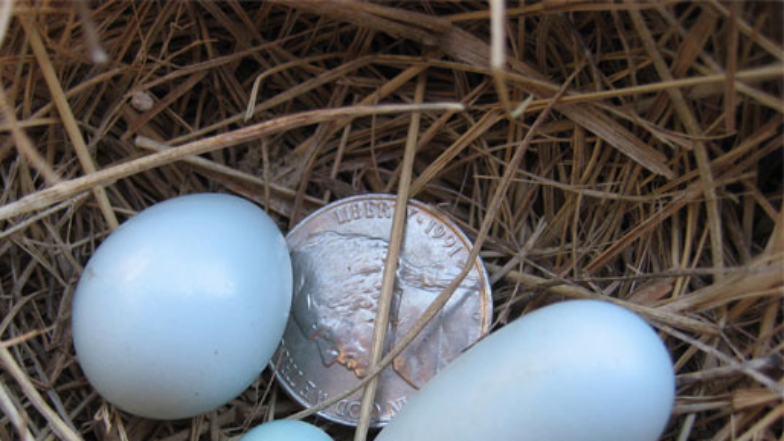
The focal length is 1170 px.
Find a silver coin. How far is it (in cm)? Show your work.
Position in the image: (354, 298)
Edges: (305, 405), (436, 212)
Apparent size = √((436 − 305)² + (405 − 212)²) = 233 px
Real size ≈ 2.3 cm
Depth = focal length × real size / apparent size = 1170 × 2.3 / 233 = 11.5 cm
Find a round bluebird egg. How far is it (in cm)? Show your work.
Position in the image: (183, 305)
Edges: (102, 395), (264, 212)
Apparent size = √((264 − 102)² + (395 − 212)²) = 244 px
Real size ≈ 2.1 cm
Depth = focal length × real size / apparent size = 1170 × 2.1 / 244 = 10.1 cm
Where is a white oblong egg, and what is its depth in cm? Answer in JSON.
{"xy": [516, 432], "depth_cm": 9.5}
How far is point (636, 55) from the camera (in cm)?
10.7
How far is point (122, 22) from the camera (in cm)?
11.1
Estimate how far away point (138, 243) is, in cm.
10.1
